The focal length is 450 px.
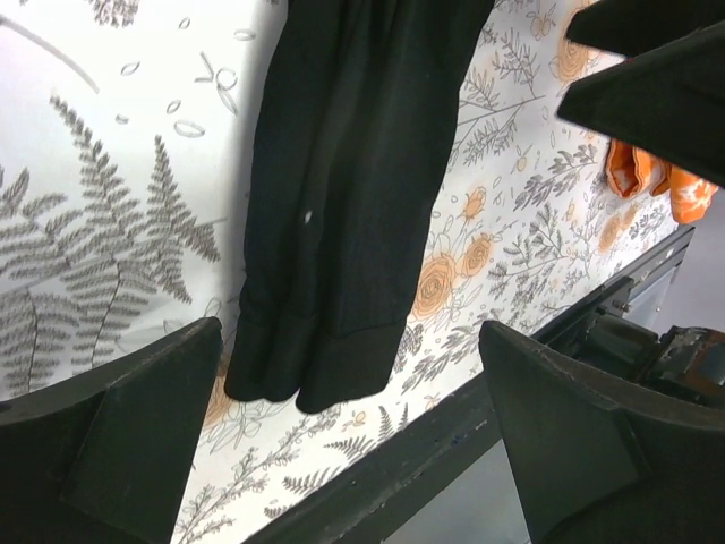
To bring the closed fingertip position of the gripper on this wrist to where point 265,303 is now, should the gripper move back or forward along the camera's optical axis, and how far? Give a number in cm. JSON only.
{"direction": "forward", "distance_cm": 2.6}

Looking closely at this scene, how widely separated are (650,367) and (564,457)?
0.395m

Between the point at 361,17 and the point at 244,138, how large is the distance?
57 mm

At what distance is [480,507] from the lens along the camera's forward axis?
0.500 m

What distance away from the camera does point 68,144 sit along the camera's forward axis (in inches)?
4.92

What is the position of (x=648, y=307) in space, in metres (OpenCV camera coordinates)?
(0.432, 0.046, 0.644)

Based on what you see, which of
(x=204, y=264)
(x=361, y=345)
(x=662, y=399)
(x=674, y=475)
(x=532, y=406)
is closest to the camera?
(x=674, y=475)

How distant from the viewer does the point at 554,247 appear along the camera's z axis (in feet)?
1.177

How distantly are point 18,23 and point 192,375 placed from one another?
0.326ft

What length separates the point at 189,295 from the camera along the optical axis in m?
0.167

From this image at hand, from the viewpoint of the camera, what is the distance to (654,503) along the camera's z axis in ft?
0.213

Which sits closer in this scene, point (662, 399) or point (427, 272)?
point (662, 399)

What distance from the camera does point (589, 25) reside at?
21.1 centimetres

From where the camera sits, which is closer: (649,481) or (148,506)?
(649,481)

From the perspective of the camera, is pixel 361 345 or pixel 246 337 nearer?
pixel 246 337

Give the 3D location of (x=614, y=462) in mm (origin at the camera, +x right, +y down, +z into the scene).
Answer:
(44, 32, 74)

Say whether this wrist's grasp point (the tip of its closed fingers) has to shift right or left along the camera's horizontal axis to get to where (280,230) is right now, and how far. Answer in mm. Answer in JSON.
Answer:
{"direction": "left", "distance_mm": 25}

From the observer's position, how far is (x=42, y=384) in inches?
5.72

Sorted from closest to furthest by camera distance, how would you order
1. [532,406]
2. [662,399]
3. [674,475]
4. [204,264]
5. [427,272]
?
[674,475]
[662,399]
[532,406]
[204,264]
[427,272]

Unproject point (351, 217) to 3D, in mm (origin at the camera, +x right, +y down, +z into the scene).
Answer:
(-1, -23, 171)

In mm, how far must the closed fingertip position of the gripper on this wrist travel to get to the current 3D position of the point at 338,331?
37

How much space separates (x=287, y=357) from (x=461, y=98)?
15.2cm

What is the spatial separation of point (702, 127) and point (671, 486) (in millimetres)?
131

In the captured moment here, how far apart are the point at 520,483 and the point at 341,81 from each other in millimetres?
135

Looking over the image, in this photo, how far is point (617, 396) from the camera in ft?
0.272

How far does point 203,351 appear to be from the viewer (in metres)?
0.134

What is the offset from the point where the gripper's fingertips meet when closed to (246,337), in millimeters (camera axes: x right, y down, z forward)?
(-42, 7, 30)
